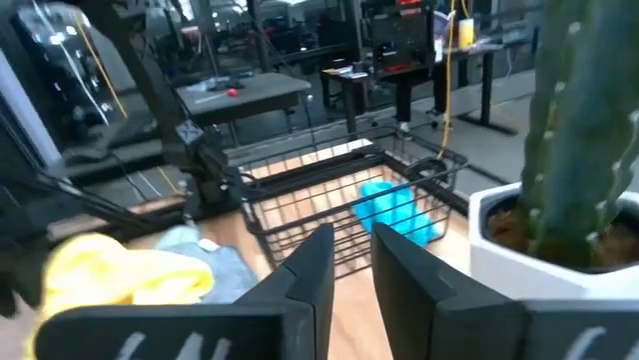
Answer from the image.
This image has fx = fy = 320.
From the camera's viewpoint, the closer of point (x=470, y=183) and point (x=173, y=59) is point (x=470, y=183).
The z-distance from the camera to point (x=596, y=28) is 0.2 meters.
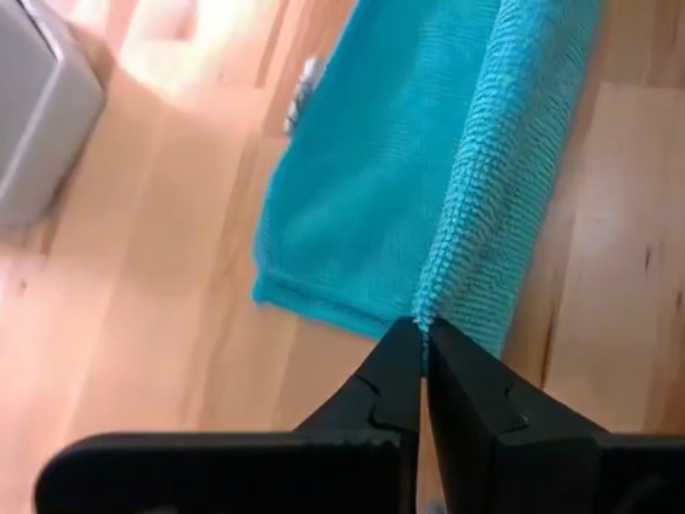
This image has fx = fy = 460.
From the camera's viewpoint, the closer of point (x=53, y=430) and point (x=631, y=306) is point (x=631, y=306).
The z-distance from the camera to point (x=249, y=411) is 0.2 meters.
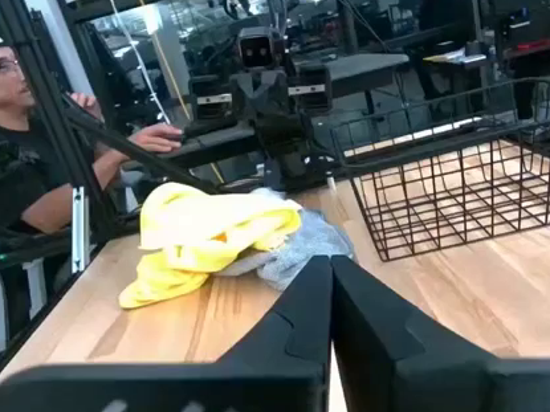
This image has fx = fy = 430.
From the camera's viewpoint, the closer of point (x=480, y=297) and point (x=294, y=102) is point (x=480, y=297).
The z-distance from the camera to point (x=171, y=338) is 0.4 meters.
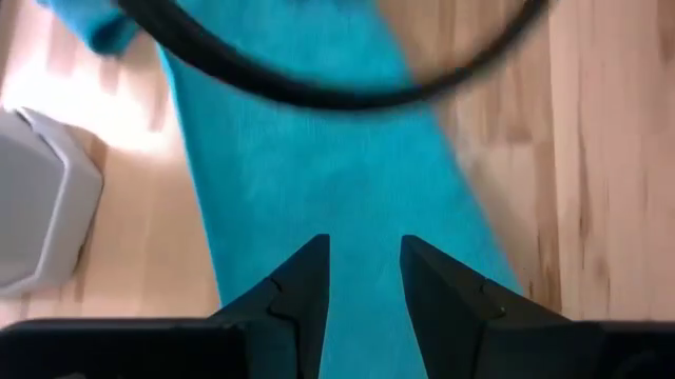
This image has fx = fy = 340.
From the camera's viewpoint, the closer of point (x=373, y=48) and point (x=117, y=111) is point (x=373, y=48).
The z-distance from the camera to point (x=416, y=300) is 0.1 meters.
